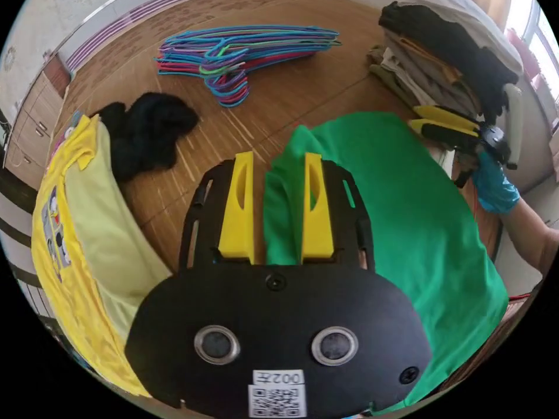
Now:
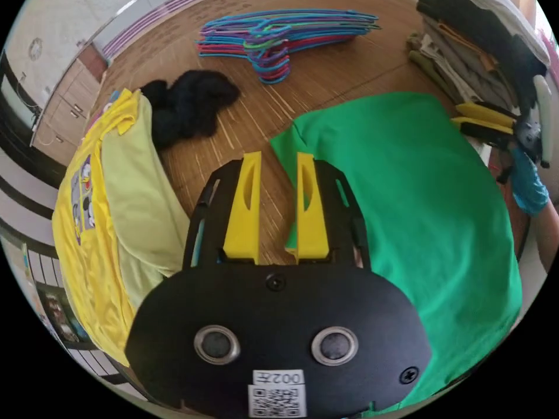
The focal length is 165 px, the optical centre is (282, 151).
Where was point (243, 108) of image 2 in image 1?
[202, 135]
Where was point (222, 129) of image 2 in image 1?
[182, 159]
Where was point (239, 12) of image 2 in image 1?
[201, 25]
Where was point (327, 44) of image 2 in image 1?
[288, 61]
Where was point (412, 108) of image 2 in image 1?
[373, 126]
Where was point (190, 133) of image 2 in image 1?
[149, 165]
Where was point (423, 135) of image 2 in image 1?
[384, 154]
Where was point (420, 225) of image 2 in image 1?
[385, 242]
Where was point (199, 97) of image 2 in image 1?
[156, 127]
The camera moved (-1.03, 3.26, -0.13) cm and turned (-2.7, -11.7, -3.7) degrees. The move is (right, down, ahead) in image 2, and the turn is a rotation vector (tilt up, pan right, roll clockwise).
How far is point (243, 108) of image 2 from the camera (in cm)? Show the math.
In image 1: (202, 135)
Lens distortion: too large to triangulate
Depth by eye ≈ 31.5 cm
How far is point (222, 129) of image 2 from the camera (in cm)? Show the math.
In image 1: (182, 159)
Lens distortion: too large to triangulate
Depth by eye ≈ 29.8 cm
